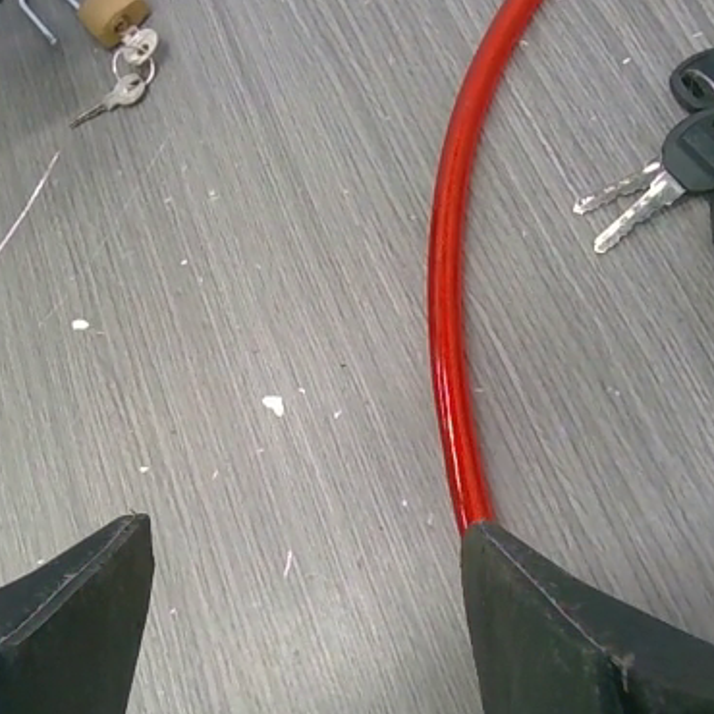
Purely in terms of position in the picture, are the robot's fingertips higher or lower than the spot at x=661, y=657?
higher
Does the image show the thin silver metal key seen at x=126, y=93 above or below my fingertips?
above
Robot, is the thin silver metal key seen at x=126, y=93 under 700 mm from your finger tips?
yes
